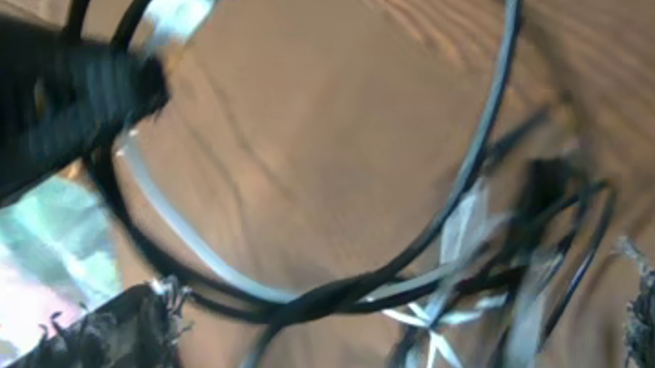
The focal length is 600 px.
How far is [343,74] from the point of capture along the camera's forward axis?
55.7 cm

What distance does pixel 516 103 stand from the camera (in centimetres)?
39.0

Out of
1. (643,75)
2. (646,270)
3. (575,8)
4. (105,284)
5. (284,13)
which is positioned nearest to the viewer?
(646,270)

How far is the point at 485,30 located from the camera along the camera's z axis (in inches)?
17.06

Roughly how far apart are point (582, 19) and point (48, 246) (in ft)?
2.918

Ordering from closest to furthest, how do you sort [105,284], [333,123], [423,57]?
[423,57] → [333,123] → [105,284]

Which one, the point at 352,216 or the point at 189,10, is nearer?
the point at 189,10

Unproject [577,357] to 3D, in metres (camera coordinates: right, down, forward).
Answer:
(0.132, 0.091, 0.311)

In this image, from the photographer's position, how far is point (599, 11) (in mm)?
361

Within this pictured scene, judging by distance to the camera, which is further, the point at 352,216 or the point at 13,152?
the point at 352,216

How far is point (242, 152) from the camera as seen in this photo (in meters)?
0.651

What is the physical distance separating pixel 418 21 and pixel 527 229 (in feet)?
0.738

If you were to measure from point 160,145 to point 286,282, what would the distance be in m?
0.384

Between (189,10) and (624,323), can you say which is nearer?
(189,10)

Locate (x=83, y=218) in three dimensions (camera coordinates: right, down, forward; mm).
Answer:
(-381, 52, 983)

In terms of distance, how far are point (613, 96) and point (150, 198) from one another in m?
0.606

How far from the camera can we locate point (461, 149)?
416mm

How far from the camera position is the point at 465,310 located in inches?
14.71

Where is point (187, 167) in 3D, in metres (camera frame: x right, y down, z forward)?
(-0.167, -0.022, 0.741)

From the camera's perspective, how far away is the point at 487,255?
0.373 metres

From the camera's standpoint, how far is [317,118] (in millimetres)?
565

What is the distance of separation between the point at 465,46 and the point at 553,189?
0.147 m

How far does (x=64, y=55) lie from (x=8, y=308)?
39.75 inches
